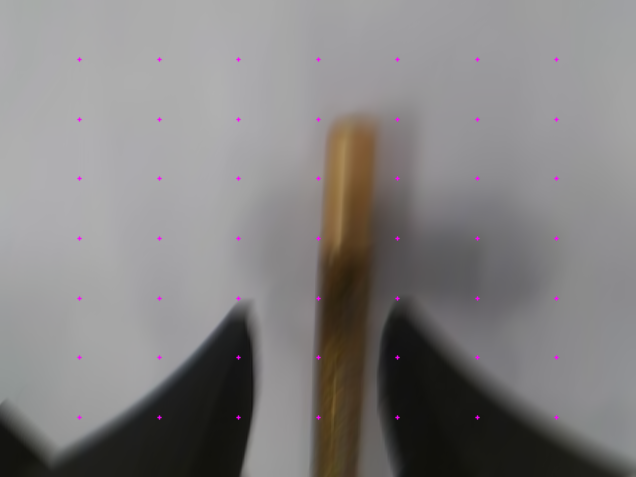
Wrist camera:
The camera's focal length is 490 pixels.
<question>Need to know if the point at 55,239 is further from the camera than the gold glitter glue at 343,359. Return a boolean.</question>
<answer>True</answer>
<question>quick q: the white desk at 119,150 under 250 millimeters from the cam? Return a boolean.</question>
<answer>True</answer>
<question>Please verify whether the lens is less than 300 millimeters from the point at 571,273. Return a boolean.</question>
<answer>True</answer>
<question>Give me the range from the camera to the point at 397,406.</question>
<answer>102 millimeters.</answer>
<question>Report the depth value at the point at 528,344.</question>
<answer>137 millimeters.</answer>
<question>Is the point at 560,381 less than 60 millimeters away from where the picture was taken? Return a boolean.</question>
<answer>False</answer>
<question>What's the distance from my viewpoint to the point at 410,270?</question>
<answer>136 millimeters.</answer>
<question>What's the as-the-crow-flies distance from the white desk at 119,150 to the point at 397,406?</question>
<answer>102 millimeters.</answer>
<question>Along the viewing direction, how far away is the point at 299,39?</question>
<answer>123 millimeters.</answer>
